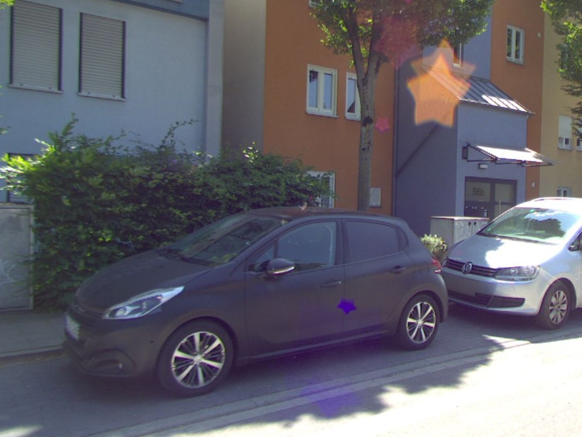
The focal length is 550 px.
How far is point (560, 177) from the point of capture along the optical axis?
2004 cm

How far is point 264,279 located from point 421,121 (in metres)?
11.4

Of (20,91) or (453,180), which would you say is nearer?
(20,91)

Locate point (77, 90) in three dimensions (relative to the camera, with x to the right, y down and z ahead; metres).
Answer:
(-4.04, -2.36, 11.22)

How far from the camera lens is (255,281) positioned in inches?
189

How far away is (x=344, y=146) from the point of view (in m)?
15.1

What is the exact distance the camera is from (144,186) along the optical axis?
7.50 metres

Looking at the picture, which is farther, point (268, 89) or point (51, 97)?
point (268, 89)

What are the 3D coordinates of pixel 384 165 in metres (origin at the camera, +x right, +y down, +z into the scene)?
(2.74, -1.48, 15.87)

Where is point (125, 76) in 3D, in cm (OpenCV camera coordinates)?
(-327, -274, 1160)

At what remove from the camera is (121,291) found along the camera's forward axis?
15.5 feet

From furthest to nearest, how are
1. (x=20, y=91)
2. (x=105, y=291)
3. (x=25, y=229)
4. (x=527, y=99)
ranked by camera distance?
(x=527, y=99) > (x=20, y=91) > (x=25, y=229) > (x=105, y=291)

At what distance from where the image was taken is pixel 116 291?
4639 millimetres

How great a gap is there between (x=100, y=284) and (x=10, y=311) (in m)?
2.91

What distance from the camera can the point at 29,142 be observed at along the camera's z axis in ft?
35.5

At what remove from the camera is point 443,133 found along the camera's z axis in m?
14.3

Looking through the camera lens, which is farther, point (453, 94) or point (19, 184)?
point (453, 94)

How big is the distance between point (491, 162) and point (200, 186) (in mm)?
9455

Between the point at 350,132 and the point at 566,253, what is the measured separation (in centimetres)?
894

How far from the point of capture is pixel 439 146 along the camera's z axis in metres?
14.4

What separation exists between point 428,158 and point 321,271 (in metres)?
10.5

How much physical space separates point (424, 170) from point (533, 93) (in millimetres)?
7163

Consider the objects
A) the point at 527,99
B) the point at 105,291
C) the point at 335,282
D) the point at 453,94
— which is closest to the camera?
the point at 105,291
